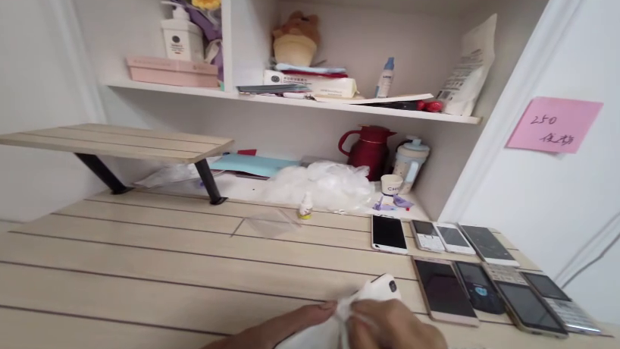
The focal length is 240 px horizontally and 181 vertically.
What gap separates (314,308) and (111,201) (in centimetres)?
61.0

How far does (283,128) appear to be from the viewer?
0.916 metres

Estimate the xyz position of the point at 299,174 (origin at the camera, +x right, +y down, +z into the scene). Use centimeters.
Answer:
(-3.1, -0.1, 73.3)

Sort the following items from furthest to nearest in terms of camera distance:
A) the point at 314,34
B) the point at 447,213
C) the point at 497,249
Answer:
the point at 314,34 > the point at 447,213 > the point at 497,249

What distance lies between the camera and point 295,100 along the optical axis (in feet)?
1.715

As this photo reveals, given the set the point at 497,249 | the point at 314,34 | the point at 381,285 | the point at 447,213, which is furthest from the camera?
the point at 314,34

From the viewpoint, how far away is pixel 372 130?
78.0 centimetres

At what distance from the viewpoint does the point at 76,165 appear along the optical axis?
0.785 m

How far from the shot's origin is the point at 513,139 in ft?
1.544

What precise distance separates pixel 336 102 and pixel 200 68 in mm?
371

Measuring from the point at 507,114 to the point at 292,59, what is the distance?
573 millimetres

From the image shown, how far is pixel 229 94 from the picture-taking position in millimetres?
525

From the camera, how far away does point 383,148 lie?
79.5 cm

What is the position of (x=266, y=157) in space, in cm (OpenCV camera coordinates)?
(-18.0, -9.6, 100.0)

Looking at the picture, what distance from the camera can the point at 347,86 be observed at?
0.655 metres

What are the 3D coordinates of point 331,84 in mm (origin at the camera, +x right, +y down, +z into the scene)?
(60, -338, 655)

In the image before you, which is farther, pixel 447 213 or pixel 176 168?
pixel 176 168

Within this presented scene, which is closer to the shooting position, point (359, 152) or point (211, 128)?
point (359, 152)

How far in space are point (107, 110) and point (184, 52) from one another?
0.978 ft

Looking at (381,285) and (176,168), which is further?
(176,168)

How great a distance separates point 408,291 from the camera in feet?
1.297

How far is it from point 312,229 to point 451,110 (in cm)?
46.7

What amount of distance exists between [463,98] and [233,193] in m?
0.649
